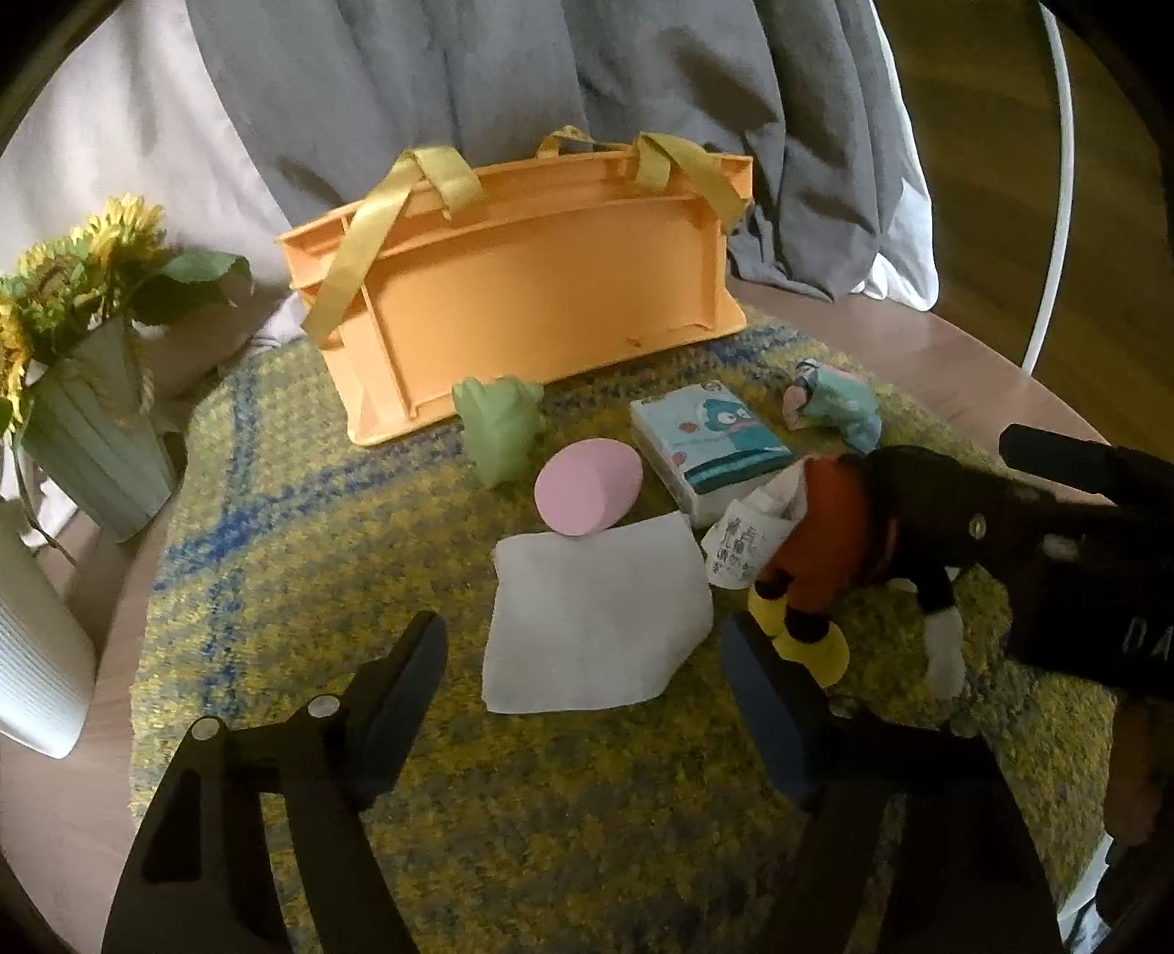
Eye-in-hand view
toward the orange bin at (569, 269), the camera-relative depth direction for the yellow strip at (438, 164): farther
Vertical direction of the soft green frog toy at (499, 412) from the white soft cloth at (596, 617) in the frame: up
Measured along the camera's axes, the move that sends the orange bin at (569, 269) to where the white soft cloth at (596, 617) is comes to 1.2 centimeters to the right, 17.3 centimeters down and 8.3 centimeters back.
Looking at the image, the yellow strip at (438, 164) is positioned relative to the soft green frog toy at (499, 412) in this vertical direction: up.
